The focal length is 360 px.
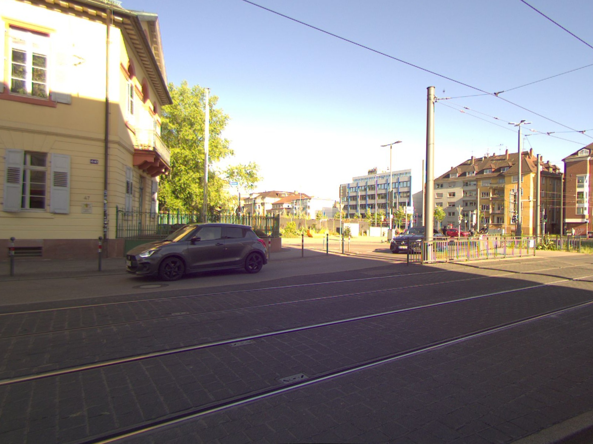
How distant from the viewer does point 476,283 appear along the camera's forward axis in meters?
8.30

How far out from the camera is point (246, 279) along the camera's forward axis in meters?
9.34

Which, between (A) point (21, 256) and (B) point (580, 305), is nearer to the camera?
(B) point (580, 305)

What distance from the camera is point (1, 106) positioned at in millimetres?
12890

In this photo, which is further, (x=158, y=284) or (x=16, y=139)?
(x=16, y=139)

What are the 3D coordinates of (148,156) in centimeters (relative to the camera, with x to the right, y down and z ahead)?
(-663, -285, 1702)

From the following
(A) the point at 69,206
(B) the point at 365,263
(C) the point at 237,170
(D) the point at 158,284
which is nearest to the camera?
(D) the point at 158,284

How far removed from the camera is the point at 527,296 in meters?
6.82

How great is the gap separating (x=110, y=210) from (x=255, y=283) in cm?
890

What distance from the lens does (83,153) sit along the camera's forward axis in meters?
14.0

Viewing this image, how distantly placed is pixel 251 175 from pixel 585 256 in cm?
5077

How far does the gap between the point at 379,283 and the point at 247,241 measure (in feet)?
14.5

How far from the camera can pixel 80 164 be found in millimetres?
13954

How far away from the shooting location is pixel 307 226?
154 feet

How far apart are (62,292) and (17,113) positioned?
865 cm

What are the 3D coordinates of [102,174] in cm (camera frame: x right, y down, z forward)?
(-718, -169, 1419)

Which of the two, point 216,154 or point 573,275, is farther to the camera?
point 216,154

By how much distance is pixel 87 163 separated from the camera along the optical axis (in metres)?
14.0

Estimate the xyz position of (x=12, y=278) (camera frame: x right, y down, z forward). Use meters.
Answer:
(-7.17, 1.37, 9.81)

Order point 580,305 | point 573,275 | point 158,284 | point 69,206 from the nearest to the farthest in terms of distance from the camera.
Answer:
point 580,305 → point 158,284 → point 573,275 → point 69,206

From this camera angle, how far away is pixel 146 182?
2055 centimetres

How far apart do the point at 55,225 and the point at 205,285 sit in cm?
874

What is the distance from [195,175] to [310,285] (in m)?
51.6
